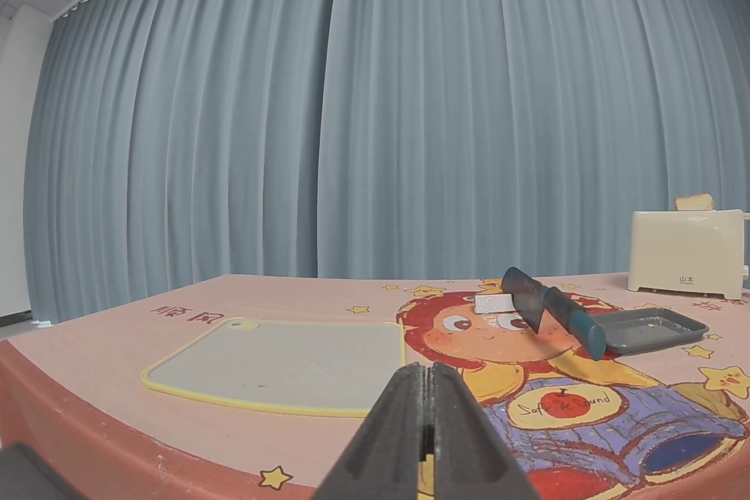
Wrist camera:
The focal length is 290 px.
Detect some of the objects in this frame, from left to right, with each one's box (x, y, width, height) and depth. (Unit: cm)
- white cutting board: [142, 318, 264, 99], 25.8 cm
- small white block: [474, 294, 41, 20], 43.5 cm
- knife with teal handle: [502, 266, 104, 94], 36.3 cm
- dark gray tray: [592, 308, 117, 47], 29.9 cm

